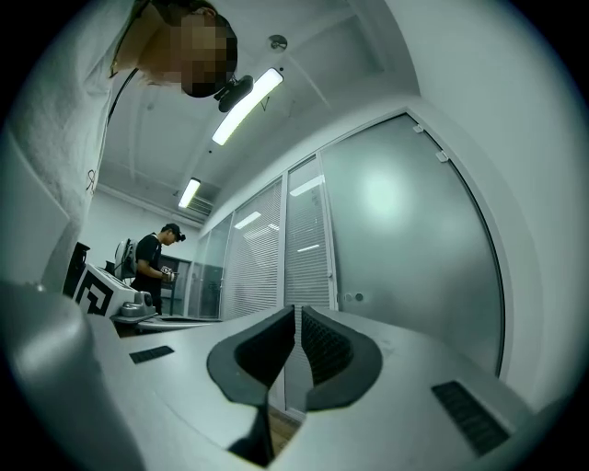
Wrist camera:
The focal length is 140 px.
**How far off is the door at 405,240 from whoever took this picture? Use a full sentence.**
Looking through the camera, the door at 405,240 is about 60.0 cm away.

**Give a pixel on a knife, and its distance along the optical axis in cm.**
The camera can't see the knife from here.

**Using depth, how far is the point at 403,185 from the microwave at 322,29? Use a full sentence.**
This image doesn't seem to have a microwave in it.

